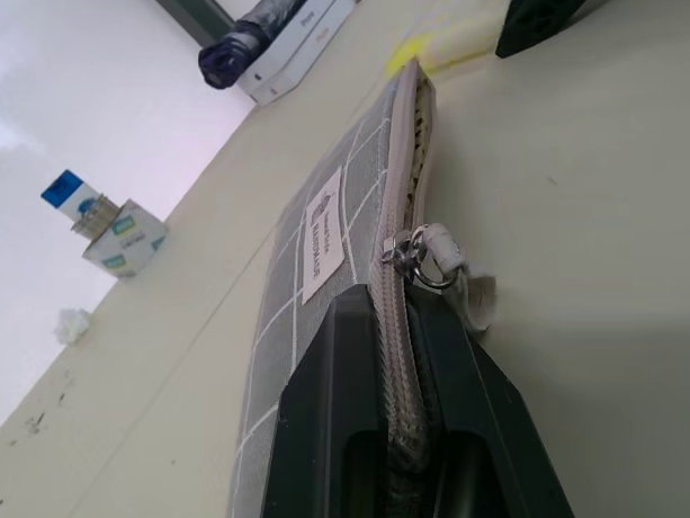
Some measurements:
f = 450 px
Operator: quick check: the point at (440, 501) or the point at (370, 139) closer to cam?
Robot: the point at (440, 501)
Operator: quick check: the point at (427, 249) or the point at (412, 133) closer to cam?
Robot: the point at (427, 249)
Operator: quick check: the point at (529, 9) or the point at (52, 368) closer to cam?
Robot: the point at (529, 9)
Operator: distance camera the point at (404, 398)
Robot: 6.3 cm
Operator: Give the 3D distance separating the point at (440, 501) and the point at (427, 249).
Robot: 4.5 cm
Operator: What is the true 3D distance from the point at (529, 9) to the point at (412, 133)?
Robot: 12.6 cm
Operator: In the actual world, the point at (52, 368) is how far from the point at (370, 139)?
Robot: 60.0 cm
